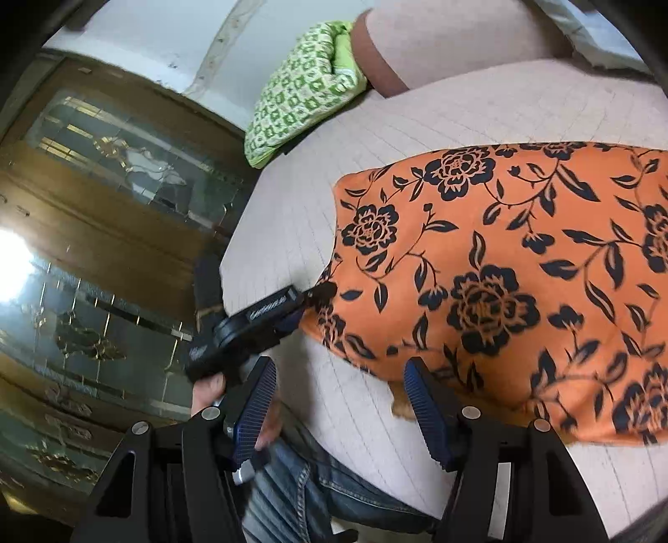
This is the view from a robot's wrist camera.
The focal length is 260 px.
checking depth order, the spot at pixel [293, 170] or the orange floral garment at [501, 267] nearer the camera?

The orange floral garment at [501, 267].

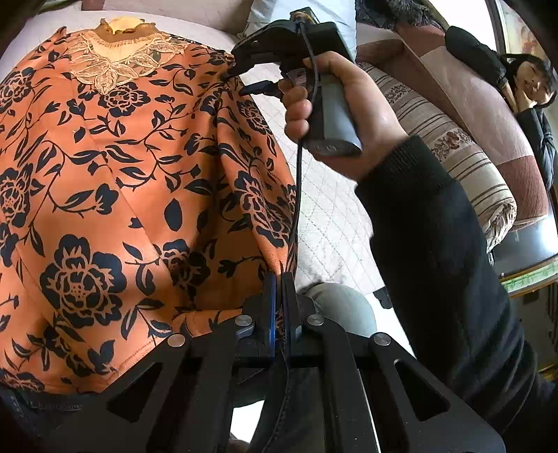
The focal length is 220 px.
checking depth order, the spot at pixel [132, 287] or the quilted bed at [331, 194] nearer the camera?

The spot at pixel [132, 287].

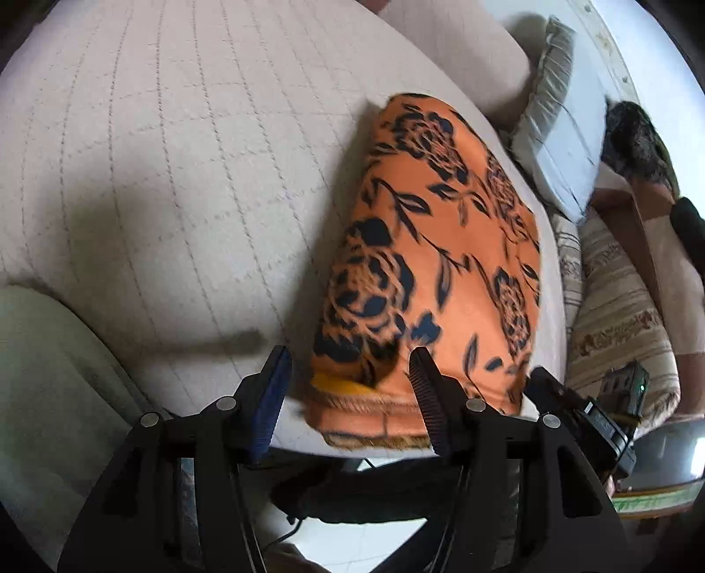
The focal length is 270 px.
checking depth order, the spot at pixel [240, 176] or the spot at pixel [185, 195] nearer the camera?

The spot at pixel [185, 195].

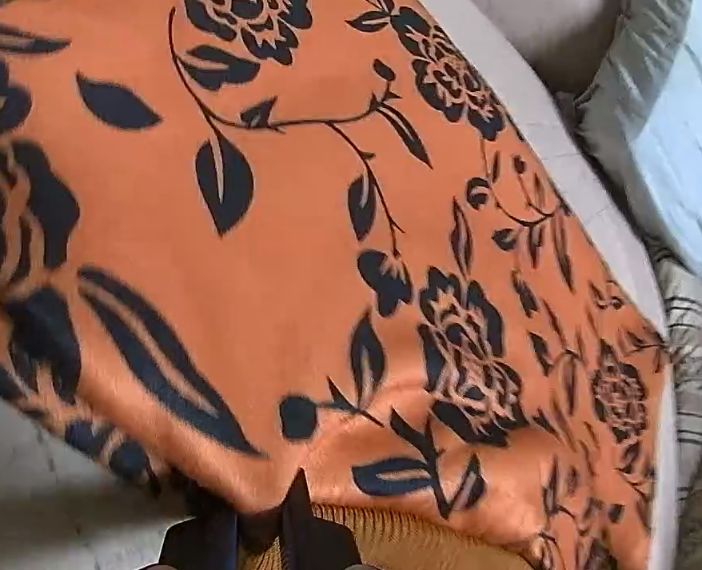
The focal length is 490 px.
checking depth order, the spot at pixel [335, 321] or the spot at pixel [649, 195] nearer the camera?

The spot at pixel [335, 321].

